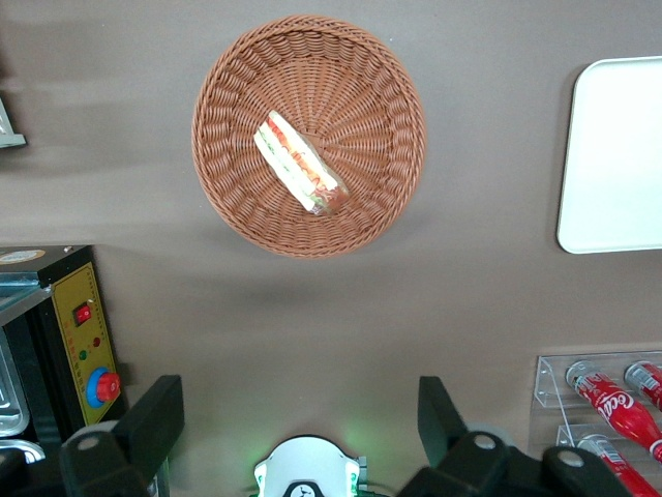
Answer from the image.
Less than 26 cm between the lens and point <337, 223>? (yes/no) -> No
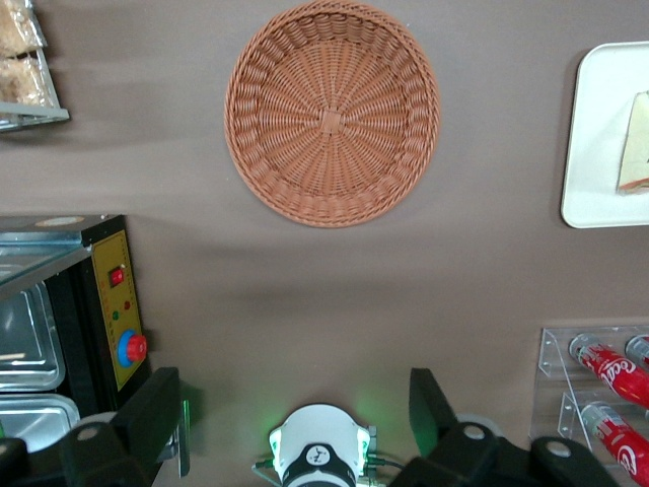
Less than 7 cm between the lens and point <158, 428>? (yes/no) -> No
